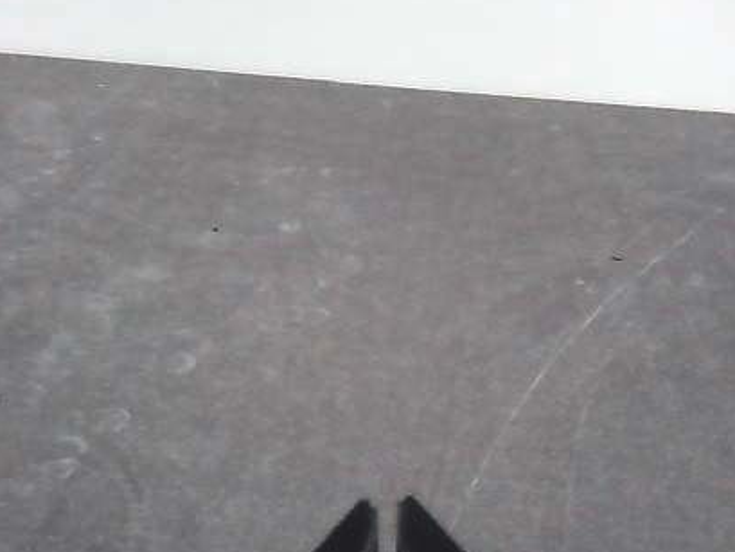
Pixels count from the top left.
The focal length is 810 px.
nearer the camera, the spot at (22,331) or the spot at (403,267) - the spot at (22,331)
closest between the spot at (304,103) and the spot at (536,450) - the spot at (536,450)
deeper object, the spot at (660,270) vs the spot at (565,196) - the spot at (565,196)
the spot at (29,385) camera depth - 321 mm
distance from the spot at (304,103) to the spot at (660,270) - 313 mm
